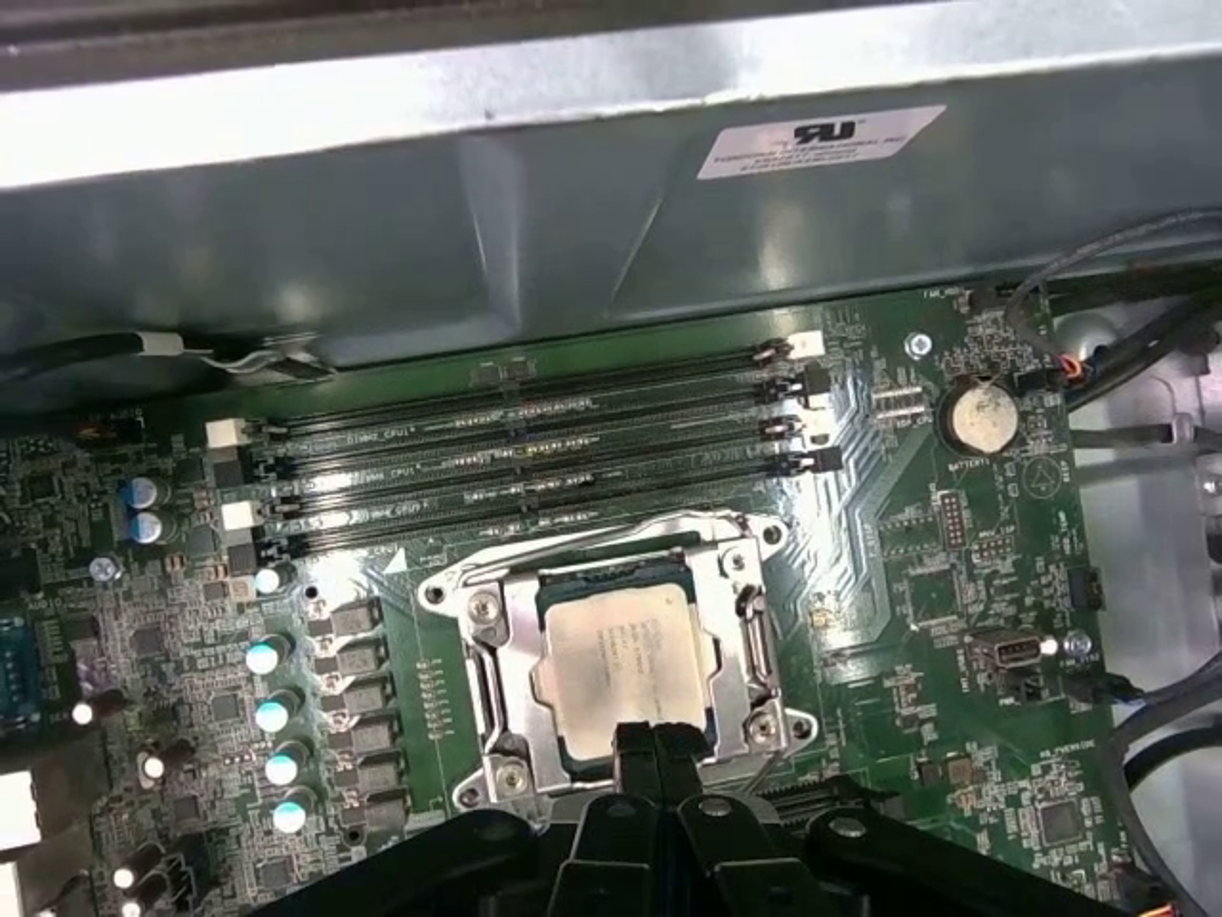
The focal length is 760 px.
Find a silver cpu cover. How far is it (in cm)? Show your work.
Pixel: (600, 629)
Edges: (468, 678), (770, 636)
Size in the image = sqrt((770 - 468)^2 + (678 - 636)^2) = 305 px
Actual size ≈ 8.3 cm
Distance = focal length * actual size / size in the image = 760 * 8.3 / 305 = 20.7 cm
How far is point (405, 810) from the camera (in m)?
0.201
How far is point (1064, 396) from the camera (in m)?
0.225
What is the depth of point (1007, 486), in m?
0.222
